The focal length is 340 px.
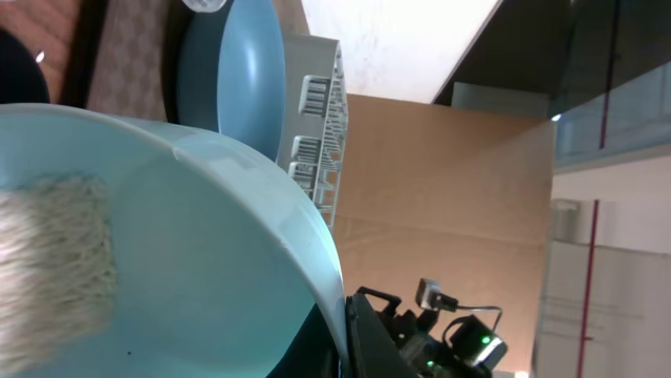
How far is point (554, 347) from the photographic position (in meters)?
3.34

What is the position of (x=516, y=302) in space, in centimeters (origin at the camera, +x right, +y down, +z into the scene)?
(58.2, 37.0, 110.6)

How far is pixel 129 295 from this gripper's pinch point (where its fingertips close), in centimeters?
8.7

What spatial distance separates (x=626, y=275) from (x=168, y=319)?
407.7 cm

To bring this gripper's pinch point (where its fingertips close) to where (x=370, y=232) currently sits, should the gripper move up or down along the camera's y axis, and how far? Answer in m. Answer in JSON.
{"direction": "down", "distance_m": 0.109}

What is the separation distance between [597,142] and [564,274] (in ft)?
5.83

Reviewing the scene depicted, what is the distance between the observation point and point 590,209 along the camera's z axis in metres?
3.13

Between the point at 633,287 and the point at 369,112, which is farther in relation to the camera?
the point at 633,287

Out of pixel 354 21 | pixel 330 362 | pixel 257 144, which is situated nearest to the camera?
pixel 330 362

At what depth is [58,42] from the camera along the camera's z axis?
17.7 cm

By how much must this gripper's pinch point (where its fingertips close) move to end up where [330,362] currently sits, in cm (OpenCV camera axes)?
(0.0, -0.2, -3.2)

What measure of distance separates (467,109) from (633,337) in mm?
3353

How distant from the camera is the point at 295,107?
20.52 inches

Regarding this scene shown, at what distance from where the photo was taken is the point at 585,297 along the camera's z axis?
10.763ft

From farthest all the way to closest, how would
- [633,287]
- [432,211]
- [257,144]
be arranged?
[633,287]
[432,211]
[257,144]

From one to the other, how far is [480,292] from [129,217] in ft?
3.87

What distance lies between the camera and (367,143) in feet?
3.79

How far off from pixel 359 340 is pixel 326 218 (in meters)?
0.94

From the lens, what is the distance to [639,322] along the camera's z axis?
304.0cm

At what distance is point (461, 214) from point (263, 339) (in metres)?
1.09

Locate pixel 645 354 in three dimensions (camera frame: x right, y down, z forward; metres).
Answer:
(2.731, 1.463, 3.008)

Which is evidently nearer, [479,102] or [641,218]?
[479,102]

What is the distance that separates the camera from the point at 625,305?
3.10 m

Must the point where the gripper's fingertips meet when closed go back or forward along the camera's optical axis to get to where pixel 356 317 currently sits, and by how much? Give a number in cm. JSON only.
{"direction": "back", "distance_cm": 2.0}

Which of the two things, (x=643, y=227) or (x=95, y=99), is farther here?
(x=643, y=227)

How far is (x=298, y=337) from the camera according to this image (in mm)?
68

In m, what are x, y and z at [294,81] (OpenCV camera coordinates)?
(-0.068, -0.166, 0.524)
